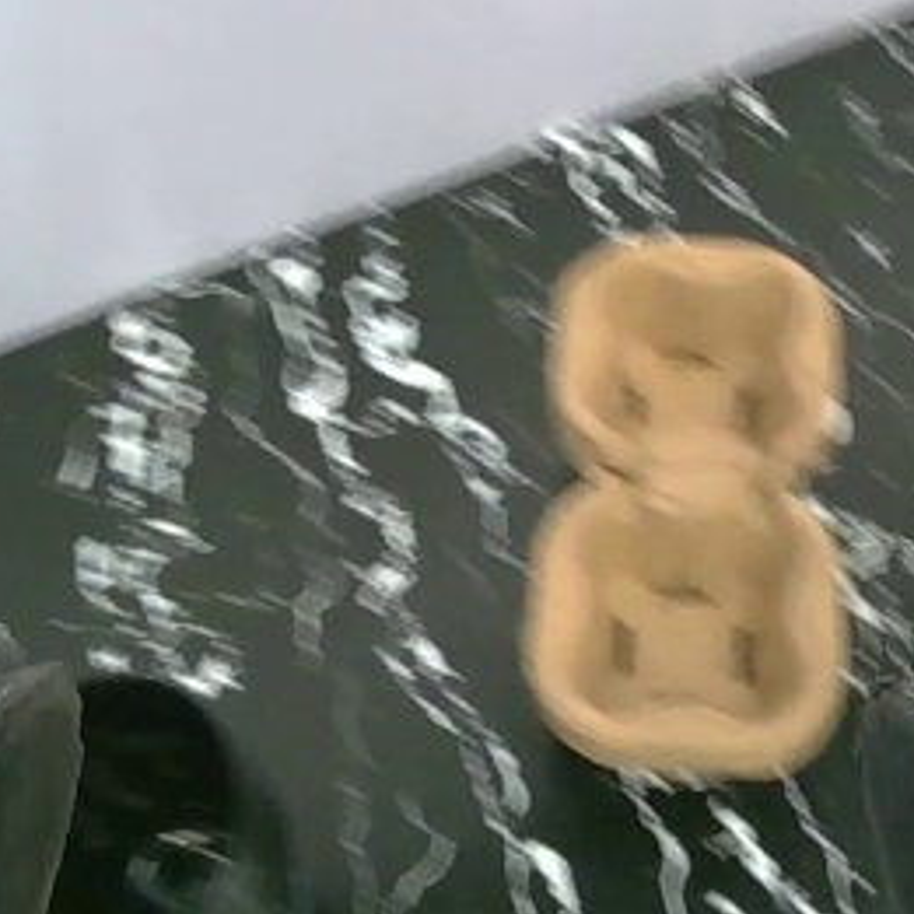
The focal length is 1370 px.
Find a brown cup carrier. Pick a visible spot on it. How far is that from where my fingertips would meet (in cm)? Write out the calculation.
Where the fingertips would meet: at (470, 715), depth ≈ 14.9 cm
Brown cup carrier: at (688, 628), depth ≈ 51.4 cm
Ahead = object depth − fingertip depth = 51.4 − 14.9 = 36.5 cm
Right of the fingertips ≈ 7.7 cm
Down from the fingertips ≈ 1.5 cm
Straight-line distance = √(ahead² + right² + down²) = √(36.5² + 7.7² + 1.5²) = 37.3 cm
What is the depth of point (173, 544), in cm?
58.9
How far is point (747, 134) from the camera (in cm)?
67.1
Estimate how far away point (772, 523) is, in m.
0.494
